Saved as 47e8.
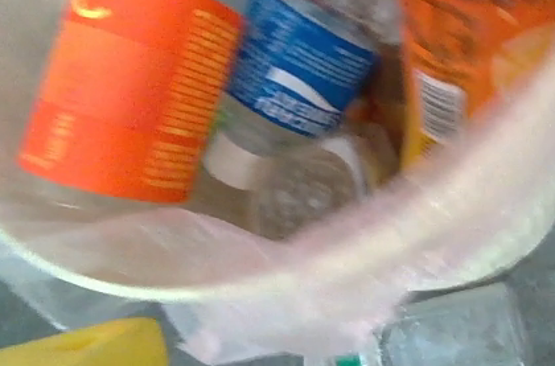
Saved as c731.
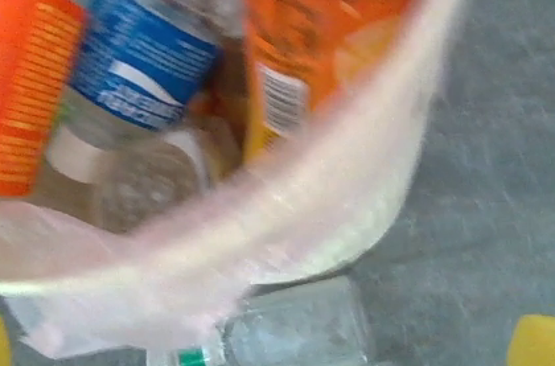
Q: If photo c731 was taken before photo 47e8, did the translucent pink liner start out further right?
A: no
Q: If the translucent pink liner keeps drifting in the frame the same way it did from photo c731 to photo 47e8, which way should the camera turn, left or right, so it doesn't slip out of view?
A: right
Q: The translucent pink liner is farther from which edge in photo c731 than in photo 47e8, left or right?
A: right
